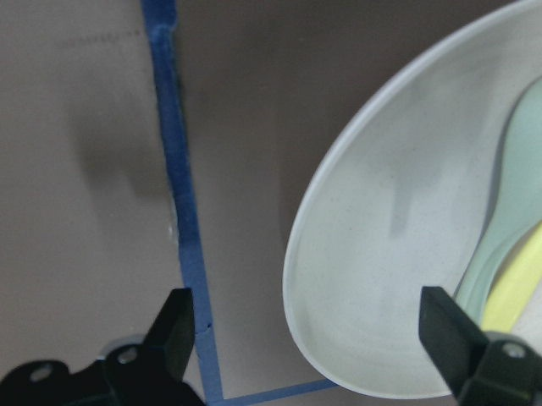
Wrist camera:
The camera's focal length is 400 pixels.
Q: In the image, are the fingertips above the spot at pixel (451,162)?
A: No.
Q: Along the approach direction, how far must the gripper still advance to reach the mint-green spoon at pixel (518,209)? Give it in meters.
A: 0.023 meters from the fingertips.
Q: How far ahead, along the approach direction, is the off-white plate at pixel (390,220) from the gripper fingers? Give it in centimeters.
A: Looks like 2.3 centimeters.
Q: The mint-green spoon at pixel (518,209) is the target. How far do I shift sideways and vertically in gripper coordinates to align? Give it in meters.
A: You'd move 0.093 meters right and 0.032 meters up.
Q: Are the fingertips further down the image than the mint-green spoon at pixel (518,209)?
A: Yes.
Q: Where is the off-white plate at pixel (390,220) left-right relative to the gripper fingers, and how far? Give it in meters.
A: Estimate: 0.038 meters right.
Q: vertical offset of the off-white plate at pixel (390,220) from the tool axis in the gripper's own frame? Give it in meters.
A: It's 0.026 meters up in the gripper's frame.
